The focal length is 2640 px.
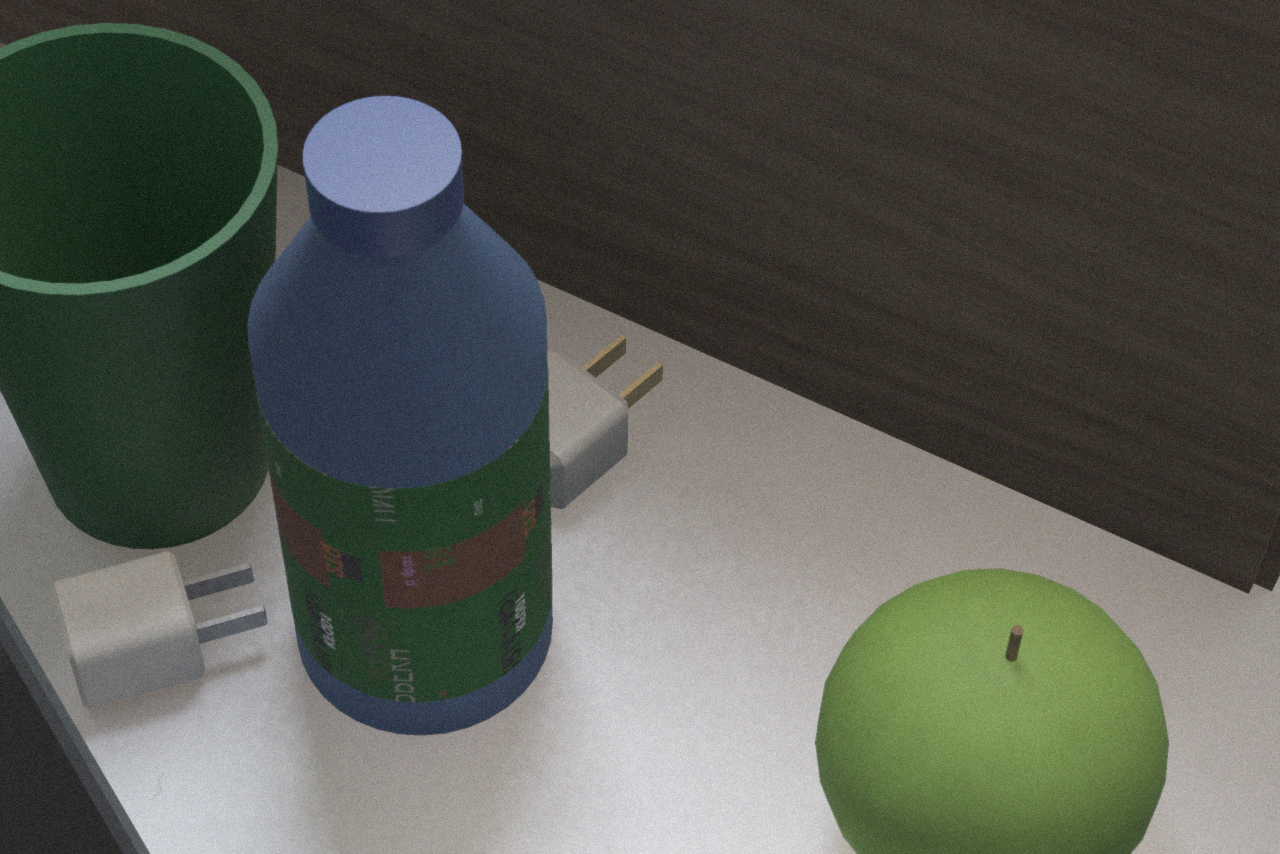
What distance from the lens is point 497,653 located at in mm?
596

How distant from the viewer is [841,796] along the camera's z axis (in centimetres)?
55.8

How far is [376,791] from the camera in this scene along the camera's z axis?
603 mm

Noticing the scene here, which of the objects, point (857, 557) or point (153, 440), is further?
point (857, 557)

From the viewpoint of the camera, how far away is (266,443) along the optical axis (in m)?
0.55

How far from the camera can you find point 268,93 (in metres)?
0.70

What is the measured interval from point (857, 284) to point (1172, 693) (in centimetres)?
12.2

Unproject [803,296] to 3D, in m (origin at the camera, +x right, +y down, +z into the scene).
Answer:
(0.040, -0.032, 0.644)

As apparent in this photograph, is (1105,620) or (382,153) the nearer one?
(382,153)

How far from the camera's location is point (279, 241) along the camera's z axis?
703 mm

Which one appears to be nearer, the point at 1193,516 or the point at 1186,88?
the point at 1186,88

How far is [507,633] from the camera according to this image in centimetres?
59.3

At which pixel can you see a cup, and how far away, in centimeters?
(163, 341), 56.9 centimeters

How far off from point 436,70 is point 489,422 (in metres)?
0.15

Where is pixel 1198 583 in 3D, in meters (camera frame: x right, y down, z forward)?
(0.136, 0.038, 0.641)

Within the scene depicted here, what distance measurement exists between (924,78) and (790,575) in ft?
0.44

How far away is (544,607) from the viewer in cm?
60.7

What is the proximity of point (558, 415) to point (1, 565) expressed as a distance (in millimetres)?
140
